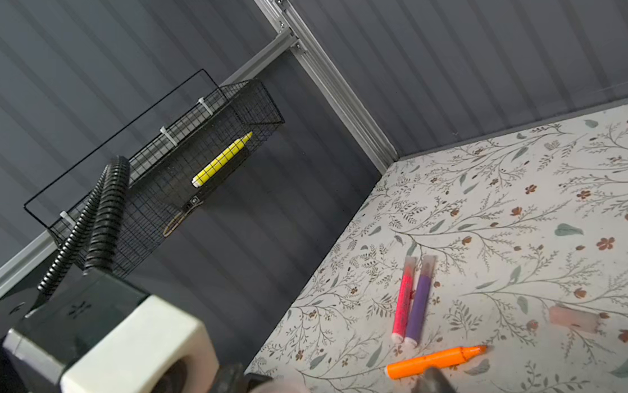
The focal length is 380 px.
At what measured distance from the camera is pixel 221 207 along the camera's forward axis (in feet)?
2.457

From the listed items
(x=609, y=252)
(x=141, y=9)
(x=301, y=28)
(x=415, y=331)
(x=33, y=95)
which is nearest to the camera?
(x=609, y=252)

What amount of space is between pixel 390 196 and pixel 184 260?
0.417 m

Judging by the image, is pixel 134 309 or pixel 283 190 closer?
pixel 134 309

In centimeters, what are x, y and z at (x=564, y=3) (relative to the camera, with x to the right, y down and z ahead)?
(35.0, -25.3, 49.5)

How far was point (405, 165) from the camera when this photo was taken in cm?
85.0

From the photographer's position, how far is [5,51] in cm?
60.2

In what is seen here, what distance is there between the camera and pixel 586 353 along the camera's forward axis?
0.318m

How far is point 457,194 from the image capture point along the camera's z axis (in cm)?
62.0

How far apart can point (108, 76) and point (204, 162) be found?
0.213m

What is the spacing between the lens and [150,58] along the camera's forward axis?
0.707 meters

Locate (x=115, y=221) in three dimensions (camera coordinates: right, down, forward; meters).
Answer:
(-0.078, 0.009, 0.154)

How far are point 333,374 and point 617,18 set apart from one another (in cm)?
58.5

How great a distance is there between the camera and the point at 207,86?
2.472 feet

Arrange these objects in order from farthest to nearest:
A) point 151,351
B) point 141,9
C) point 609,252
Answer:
point 141,9
point 609,252
point 151,351

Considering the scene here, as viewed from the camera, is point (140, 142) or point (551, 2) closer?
point (551, 2)

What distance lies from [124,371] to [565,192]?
51.0cm

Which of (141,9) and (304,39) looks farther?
(304,39)

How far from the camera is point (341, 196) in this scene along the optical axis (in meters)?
0.888

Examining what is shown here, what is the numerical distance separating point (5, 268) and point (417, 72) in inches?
29.51

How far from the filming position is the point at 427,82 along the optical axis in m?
0.740

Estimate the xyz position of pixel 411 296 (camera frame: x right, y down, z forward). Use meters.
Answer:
(0.134, 0.126, 0.519)

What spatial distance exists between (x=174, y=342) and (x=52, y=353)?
0.097ft
